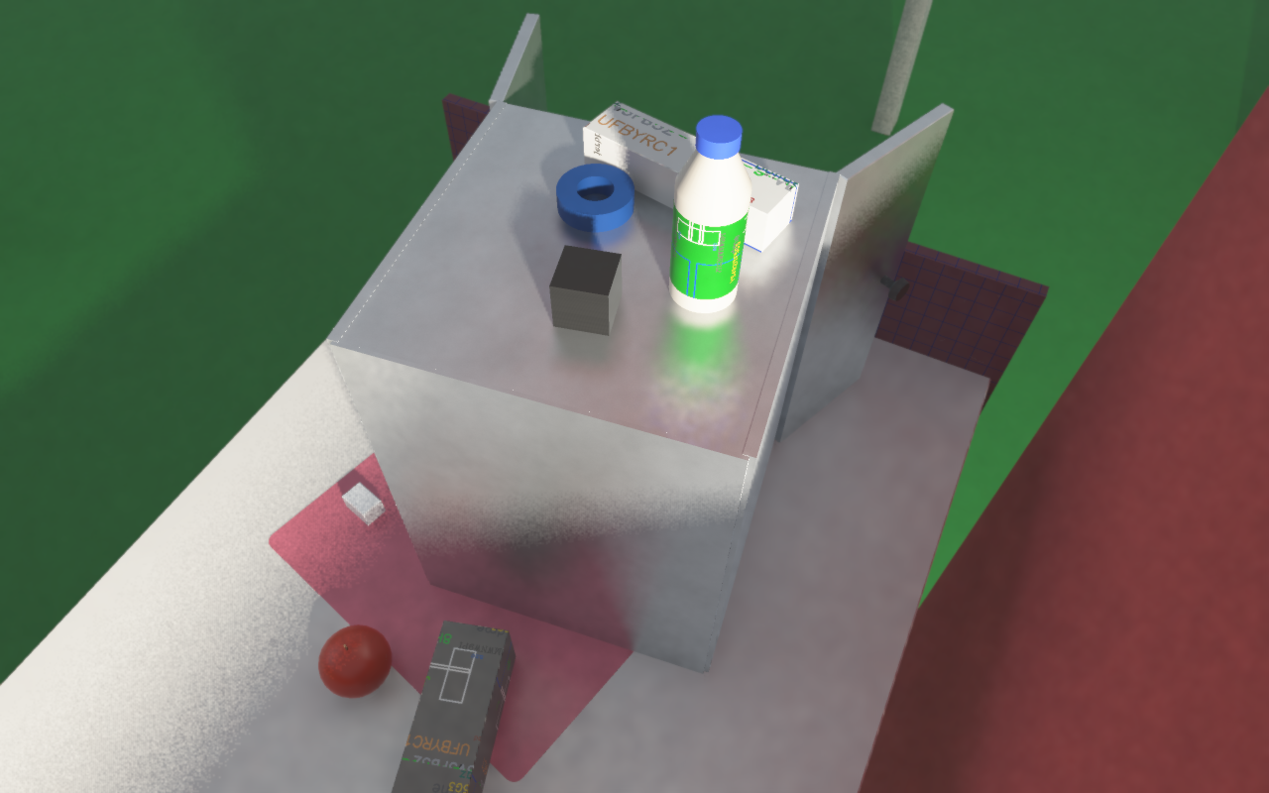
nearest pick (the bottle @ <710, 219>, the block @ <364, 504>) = bottle
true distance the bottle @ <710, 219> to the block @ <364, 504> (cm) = 62
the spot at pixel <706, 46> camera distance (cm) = 318
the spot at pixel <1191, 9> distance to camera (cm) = 337
